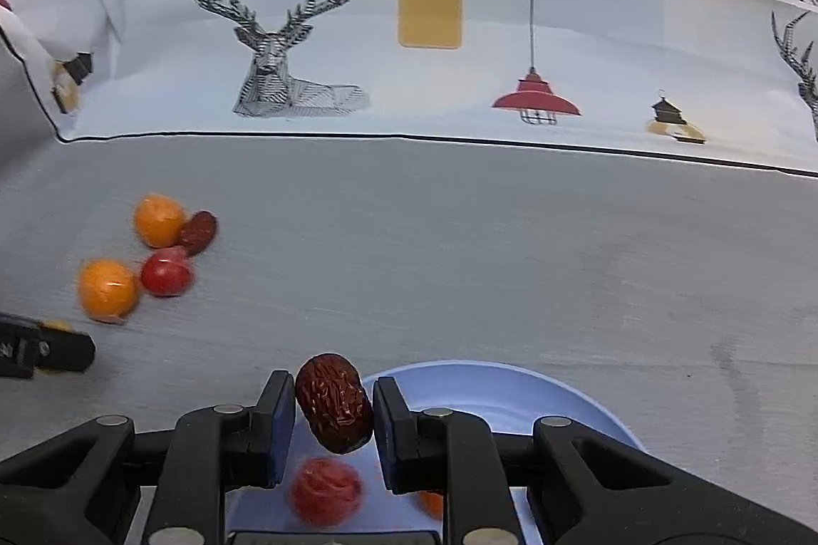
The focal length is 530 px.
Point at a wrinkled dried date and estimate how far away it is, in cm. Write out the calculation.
Location: (333, 402)
Opposite edges: (306, 417), (362, 389)
Size in the image = sqrt((362 - 306)^2 + (417 - 389)^2) = 63 px
True size ≈ 1.7 cm
Distance from the camera = focal length * true size / size in the image = 530 * 1.7 / 63 = 14.3 cm
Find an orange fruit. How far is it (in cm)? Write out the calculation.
Location: (159, 216)
Opposite edges: (147, 244), (168, 197)
Size in the image = sqrt((168 - 147)^2 + (244 - 197)^2) = 51 px
True size ≈ 3.5 cm
Distance from the camera = focal length * true size / size in the image = 530 * 3.5 / 51 = 36.4 cm
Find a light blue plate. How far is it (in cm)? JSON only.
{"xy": [508, 396], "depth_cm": 24.1}
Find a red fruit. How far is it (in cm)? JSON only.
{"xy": [325, 493], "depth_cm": 20.7}
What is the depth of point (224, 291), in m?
0.324
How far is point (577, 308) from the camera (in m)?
0.290
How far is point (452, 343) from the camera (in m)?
0.284
